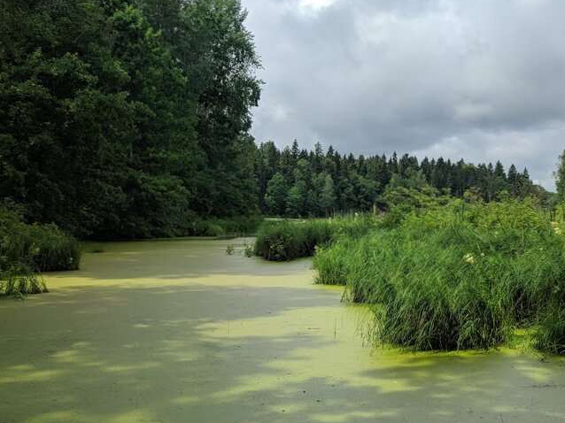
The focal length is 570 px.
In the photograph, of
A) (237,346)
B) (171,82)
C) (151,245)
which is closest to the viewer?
(237,346)

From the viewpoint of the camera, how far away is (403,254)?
496cm

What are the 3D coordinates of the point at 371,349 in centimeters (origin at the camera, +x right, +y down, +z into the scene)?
(51, 79, 325)

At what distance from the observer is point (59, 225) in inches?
419

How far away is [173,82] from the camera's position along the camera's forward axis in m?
16.3

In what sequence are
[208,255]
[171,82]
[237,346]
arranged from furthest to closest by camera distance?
[171,82]
[208,255]
[237,346]

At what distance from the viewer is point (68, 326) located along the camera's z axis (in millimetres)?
3764

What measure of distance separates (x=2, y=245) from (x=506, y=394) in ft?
18.0

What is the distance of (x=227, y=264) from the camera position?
793cm

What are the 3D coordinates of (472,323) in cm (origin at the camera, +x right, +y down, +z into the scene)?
(111, 65, 328)

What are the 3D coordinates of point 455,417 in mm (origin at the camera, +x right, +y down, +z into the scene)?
(649, 771, 2110)

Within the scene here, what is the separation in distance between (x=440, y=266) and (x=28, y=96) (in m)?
8.42

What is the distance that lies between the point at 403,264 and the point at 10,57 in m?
8.84

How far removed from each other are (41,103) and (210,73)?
9.24 meters

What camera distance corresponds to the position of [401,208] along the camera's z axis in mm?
8229

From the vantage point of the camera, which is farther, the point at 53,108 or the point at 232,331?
the point at 53,108

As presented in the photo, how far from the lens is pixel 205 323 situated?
3.91 metres

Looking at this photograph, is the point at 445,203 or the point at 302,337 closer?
the point at 302,337

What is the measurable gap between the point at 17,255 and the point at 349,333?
4330mm

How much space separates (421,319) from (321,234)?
5.91 m

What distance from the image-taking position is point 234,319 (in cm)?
403

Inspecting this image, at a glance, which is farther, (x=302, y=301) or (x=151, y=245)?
(x=151, y=245)

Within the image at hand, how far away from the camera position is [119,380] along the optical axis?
2.65m
